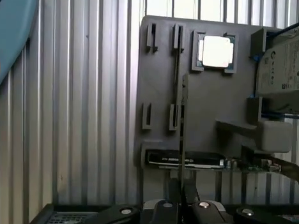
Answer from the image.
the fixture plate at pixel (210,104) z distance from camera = 14.1 in
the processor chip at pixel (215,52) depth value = 13.5 in
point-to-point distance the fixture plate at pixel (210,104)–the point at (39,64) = 9.7 in
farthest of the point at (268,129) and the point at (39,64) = The point at (39,64)
